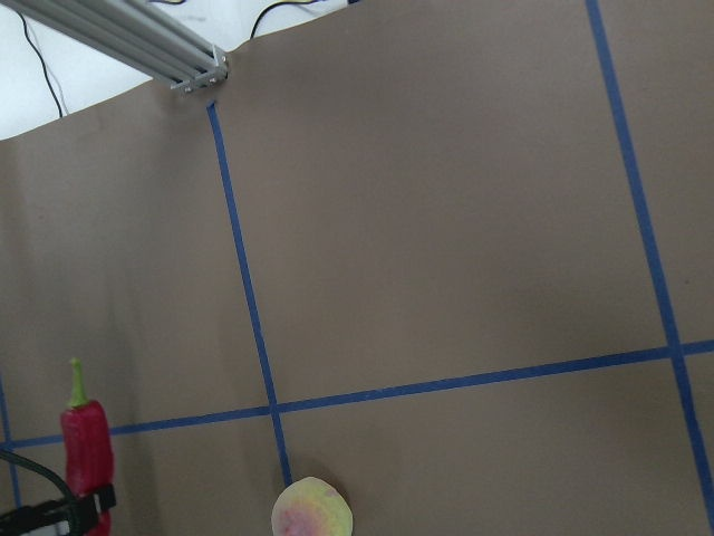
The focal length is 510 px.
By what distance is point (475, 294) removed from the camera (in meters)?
0.496

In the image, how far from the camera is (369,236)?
1.733ft

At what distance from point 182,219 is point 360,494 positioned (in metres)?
0.362

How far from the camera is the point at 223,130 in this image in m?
0.580

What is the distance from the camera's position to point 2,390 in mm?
685

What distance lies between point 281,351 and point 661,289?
1.219 ft

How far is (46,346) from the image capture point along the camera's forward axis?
0.661 meters

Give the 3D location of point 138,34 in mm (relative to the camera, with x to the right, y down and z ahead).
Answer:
(-198, -210, 465)

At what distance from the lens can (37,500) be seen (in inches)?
26.31

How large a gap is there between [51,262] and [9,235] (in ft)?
0.270

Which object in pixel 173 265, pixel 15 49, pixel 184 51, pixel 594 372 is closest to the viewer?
pixel 594 372

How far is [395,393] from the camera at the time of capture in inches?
20.51

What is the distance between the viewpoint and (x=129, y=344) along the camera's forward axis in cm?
62.1

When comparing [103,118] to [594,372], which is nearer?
[594,372]

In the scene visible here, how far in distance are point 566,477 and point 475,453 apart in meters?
0.082

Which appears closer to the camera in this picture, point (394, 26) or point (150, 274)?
point (394, 26)

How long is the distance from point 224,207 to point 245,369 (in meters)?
0.183

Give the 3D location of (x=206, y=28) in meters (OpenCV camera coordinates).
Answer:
(-0.206, -0.325, 0.703)

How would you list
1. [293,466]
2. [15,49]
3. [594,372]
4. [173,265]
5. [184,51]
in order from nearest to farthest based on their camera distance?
1. [594,372]
2. [184,51]
3. [293,466]
4. [173,265]
5. [15,49]

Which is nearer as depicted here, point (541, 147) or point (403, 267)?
point (541, 147)

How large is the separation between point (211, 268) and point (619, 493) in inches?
18.34

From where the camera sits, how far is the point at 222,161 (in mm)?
580

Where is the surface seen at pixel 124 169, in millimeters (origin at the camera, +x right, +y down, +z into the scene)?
(-282, -117, 622)
